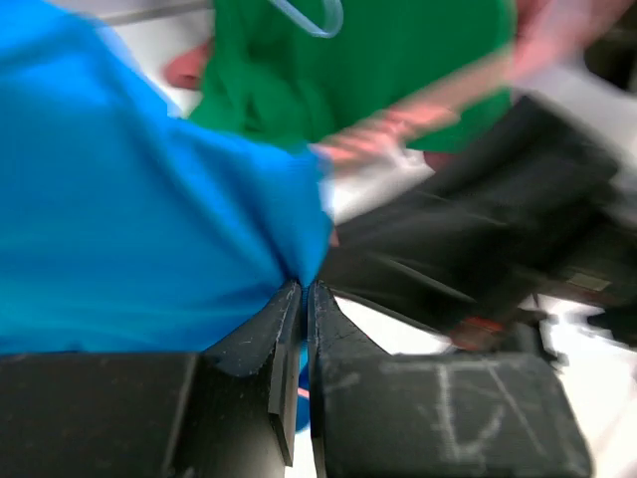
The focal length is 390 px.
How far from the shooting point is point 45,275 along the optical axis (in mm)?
135

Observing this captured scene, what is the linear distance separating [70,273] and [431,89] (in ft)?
1.494

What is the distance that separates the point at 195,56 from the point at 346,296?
564 millimetres

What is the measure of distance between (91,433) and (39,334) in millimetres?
136

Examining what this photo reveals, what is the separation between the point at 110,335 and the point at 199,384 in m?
0.119

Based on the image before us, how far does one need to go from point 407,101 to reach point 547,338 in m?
0.339

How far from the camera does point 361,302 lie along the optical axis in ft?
0.574

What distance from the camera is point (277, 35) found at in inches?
21.81

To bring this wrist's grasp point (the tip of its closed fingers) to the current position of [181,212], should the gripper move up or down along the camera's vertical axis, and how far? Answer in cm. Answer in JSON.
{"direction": "up", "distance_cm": 2.8}

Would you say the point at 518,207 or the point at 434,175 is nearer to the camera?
the point at 518,207

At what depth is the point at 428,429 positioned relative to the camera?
0.030 m

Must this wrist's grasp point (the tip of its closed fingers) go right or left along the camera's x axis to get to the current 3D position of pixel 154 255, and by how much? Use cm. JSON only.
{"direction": "left", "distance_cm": 5.4}

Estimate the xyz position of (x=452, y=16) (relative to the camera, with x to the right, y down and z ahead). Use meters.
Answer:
(0.138, -0.239, 0.405)

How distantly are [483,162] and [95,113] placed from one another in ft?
0.485

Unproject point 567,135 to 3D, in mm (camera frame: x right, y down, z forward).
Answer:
(91, -40, 142)

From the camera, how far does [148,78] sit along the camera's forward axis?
590 mm

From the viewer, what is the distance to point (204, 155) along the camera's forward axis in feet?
0.447

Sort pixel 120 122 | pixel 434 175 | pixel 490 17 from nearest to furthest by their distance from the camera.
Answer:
pixel 120 122, pixel 434 175, pixel 490 17

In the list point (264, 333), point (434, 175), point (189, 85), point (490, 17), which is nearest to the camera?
point (264, 333)

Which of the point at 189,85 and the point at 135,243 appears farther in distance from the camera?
the point at 189,85

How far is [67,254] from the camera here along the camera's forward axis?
0.136 metres

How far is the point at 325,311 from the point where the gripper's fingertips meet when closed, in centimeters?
4.3

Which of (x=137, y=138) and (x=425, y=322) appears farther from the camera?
(x=425, y=322)

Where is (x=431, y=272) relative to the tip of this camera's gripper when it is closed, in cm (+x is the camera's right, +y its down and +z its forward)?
(5.4, -0.4, 2.1)

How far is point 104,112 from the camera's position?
136 millimetres

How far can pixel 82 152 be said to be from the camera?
0.448 ft

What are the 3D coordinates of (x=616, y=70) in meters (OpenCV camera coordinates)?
(0.116, -0.068, 0.151)
